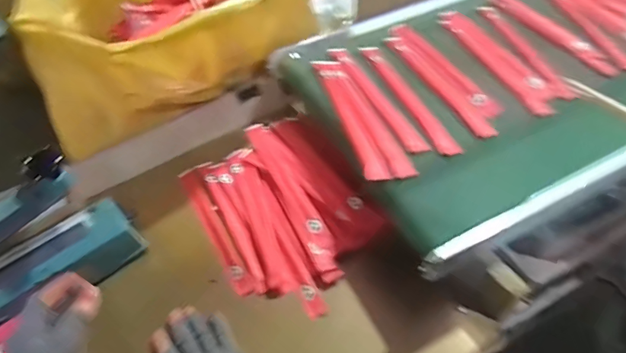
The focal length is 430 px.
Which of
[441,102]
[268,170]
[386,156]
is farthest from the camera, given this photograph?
[268,170]

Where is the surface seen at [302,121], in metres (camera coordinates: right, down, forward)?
(-0.019, -0.092, 0.718)

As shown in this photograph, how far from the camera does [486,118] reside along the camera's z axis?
567mm

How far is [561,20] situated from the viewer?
70.7 centimetres

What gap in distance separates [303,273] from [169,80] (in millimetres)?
321

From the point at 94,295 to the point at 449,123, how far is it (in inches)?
17.69

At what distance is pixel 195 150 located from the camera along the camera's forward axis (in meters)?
0.722

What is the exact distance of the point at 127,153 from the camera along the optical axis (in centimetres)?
65.8

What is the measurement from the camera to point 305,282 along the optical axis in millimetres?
551

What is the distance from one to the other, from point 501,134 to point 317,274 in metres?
0.295

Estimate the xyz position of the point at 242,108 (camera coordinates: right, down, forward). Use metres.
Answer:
(-0.119, -0.115, 0.721)

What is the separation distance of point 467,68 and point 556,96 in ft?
0.402

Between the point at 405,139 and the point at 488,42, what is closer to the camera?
the point at 405,139

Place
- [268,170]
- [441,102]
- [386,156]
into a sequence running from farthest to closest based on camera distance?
[268,170] → [441,102] → [386,156]

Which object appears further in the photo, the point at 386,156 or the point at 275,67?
the point at 275,67

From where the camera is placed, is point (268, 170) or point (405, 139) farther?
point (268, 170)

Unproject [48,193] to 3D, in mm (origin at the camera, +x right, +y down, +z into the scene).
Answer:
(-303, 19, 487)

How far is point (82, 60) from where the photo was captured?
0.513 meters

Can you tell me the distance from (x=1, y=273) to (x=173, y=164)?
278mm

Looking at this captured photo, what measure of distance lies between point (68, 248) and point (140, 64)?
247 millimetres

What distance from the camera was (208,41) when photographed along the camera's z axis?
0.560 m

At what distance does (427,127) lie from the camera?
1.837ft

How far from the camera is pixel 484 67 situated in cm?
62.2
